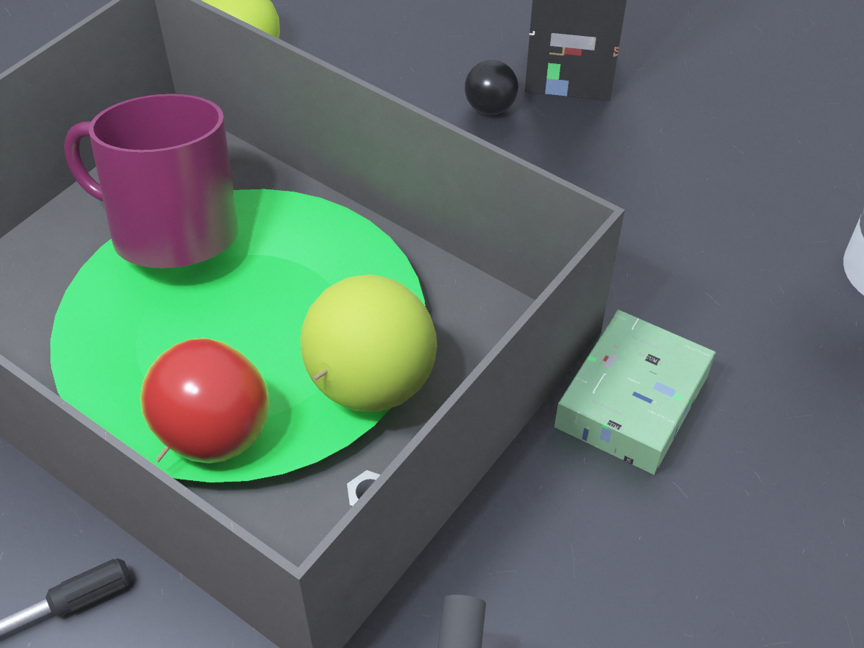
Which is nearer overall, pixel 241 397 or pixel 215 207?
pixel 241 397

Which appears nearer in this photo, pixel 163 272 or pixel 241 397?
pixel 241 397

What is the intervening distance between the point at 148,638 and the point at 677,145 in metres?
0.539

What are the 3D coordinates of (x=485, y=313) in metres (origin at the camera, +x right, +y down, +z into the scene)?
(0.037, -0.007, 0.781)

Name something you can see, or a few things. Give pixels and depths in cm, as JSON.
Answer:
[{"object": "mug", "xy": [163, 184], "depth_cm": 71.6}, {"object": "box", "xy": [634, 391], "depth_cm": 71.0}]

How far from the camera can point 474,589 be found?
0.656 metres

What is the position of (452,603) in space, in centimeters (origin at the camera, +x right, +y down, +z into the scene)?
(1.0, 14.1, 57.3)

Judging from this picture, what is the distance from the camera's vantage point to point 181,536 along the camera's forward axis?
60.8 cm

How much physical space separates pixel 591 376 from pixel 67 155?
38.7 centimetres

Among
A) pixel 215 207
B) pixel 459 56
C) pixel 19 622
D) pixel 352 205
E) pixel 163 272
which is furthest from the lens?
pixel 459 56

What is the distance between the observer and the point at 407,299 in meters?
0.672

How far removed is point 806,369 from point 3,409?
0.511 meters

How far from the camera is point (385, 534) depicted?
0.602m

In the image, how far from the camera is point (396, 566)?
64.4 cm

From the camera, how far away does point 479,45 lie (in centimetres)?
96.9

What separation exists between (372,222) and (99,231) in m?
0.199

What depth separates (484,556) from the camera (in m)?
0.670

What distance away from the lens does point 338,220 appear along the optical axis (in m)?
0.814
